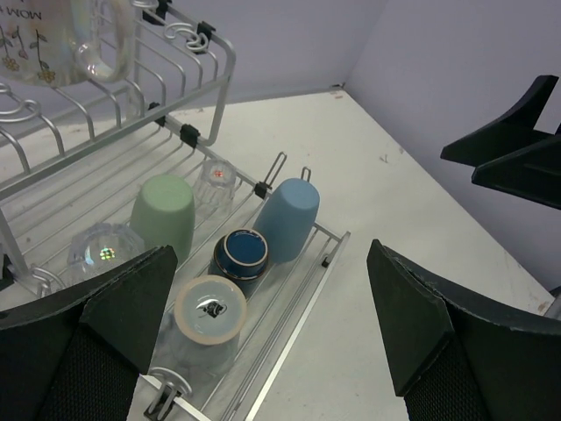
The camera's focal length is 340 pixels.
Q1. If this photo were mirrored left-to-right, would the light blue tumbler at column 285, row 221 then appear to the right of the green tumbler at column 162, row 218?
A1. no

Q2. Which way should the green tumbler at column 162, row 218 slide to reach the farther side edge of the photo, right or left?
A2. right

